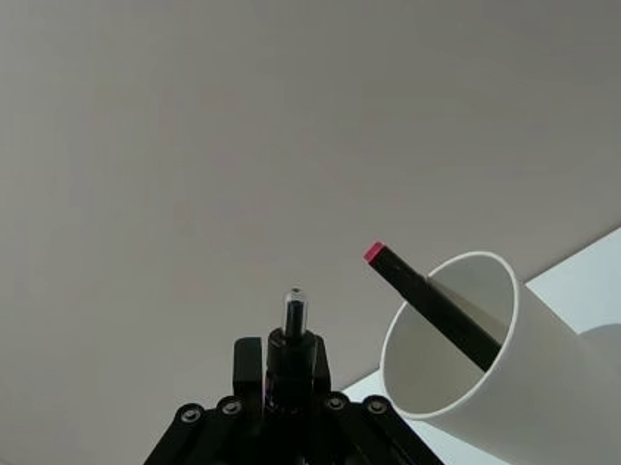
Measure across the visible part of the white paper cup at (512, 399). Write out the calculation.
Real span ≈ 7.2 cm
Edges: (470, 442), (578, 334)
Apparent span = √((578 − 470)² + (442 − 334)²) = 153 px
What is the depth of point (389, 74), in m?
0.353
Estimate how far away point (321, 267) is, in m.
0.463
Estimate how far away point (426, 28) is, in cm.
33.2
